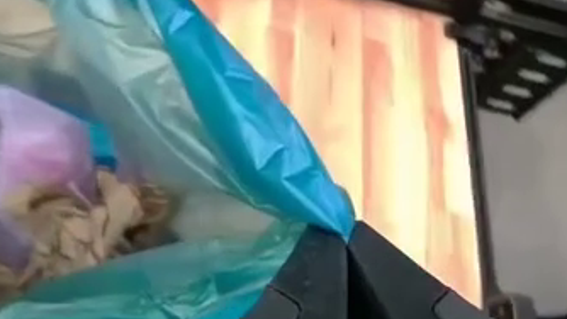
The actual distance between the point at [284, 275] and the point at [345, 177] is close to 54.4 cm.
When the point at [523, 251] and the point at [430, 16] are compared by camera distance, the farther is the point at [523, 251].
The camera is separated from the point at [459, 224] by 62.7 cm.
